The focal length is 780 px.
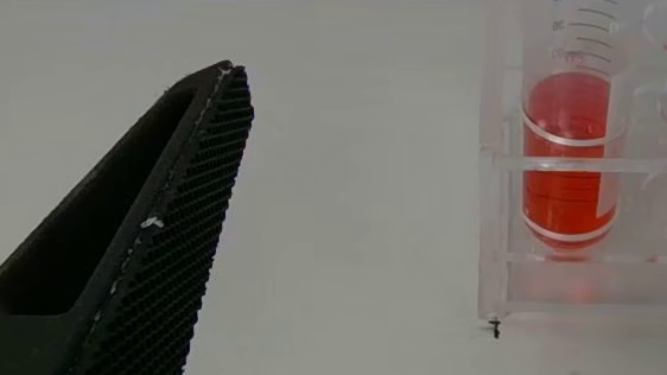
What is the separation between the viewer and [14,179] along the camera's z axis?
0.309 meters

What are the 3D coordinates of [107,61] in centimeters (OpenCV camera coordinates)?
(-9.6, -5.6, 35.5)

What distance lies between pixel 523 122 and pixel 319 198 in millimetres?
98

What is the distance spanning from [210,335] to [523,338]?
0.095 m

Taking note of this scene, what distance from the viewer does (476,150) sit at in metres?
0.285

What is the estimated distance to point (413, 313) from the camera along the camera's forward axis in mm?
242

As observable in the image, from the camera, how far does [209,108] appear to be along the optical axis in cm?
11.1

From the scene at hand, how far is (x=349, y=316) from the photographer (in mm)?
245

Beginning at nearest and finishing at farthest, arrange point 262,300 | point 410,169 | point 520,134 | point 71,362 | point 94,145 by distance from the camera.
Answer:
point 71,362 < point 520,134 < point 262,300 < point 410,169 < point 94,145

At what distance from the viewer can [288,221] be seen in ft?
0.901

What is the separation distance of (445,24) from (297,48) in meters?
0.067

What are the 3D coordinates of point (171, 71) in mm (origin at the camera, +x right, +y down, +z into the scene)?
(-67, -50, 343)

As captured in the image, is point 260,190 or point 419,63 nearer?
point 260,190

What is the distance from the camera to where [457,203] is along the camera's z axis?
0.881 feet

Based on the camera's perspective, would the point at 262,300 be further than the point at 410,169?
No

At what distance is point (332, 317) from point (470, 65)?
0.428 ft

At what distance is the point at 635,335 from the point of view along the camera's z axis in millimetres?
223

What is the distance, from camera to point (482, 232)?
0.235m

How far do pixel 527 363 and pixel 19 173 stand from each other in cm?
20.1

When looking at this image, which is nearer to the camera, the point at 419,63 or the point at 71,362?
the point at 71,362

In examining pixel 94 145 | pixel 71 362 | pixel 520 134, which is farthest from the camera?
pixel 94 145

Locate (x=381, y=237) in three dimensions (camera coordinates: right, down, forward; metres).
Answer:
(0.017, 0.017, 0.263)

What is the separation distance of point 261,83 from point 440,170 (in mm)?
91
